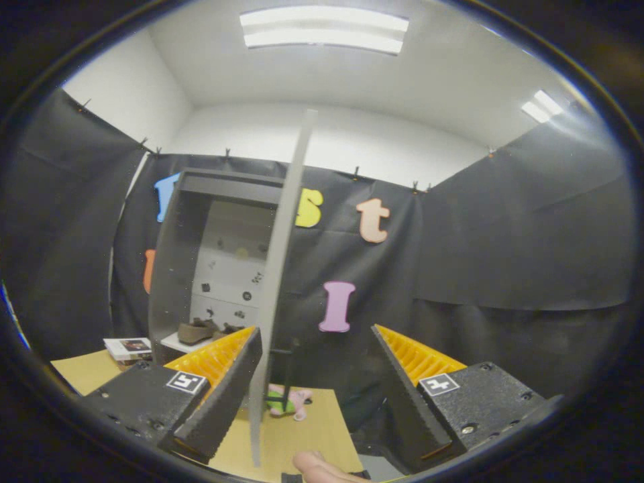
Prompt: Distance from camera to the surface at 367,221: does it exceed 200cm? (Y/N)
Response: N

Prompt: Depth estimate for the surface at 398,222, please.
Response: Looks like 119.2cm.

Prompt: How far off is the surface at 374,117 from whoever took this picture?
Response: It's roughly 156.9cm from the lens.

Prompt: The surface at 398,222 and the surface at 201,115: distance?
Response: Around 203.0cm, point to point.

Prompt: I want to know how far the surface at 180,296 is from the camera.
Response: It's roughly 64.4cm from the lens.

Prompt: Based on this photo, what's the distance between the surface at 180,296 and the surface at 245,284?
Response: ~26.5cm

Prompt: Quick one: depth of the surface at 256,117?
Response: 153.9cm or so.

